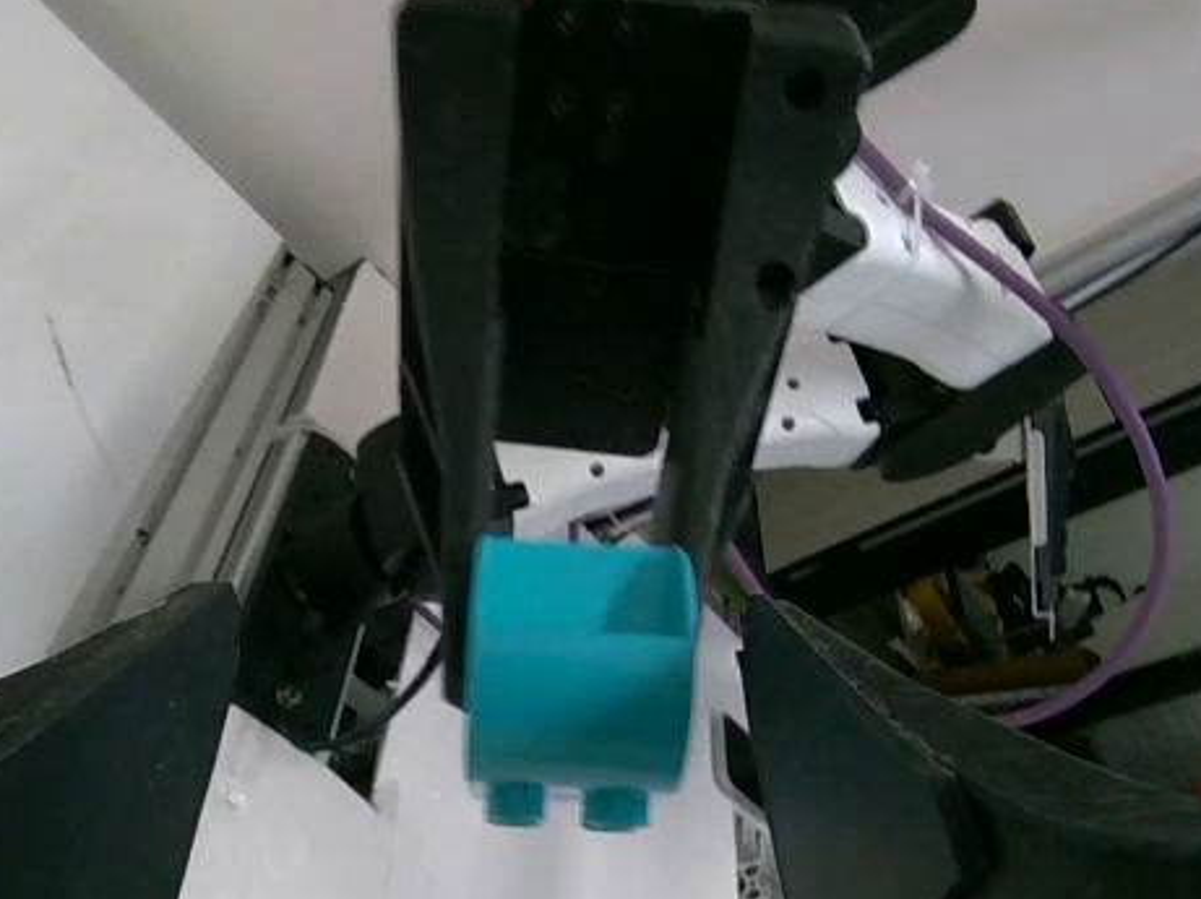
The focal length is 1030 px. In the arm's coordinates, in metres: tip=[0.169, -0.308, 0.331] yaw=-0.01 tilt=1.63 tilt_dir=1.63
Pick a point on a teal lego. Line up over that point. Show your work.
Teal lego: pixel (584, 631)
Spot straight below the gripper: (481, 613)
Offset right in the image: about 0.008 m
Offset up in the image: about -0.006 m
Image right, in the arm's axes = (cos(yaw), sin(yaw)) = (cos(-0.01), sin(-0.01)) = (1.000, -0.010)
Image up, in the arm's axes = (-sin(yaw), cos(yaw)) = (0.010, 1.000)
Move = offset right * image right + offset up * image up = 0.008 * (1.000, -0.010) + (-0.006) * (0.010, 1.000) = (0.008, -0.006) m
Target = tip + move = (0.169, -0.308) + (0.008, -0.006) = (0.177, -0.314) m
Distance to move = sqrt(0.008^2 + (-0.006)^2) = 0.010 m
Lined up already (within 0.02 m)? 0.010 < 0.02, so yes
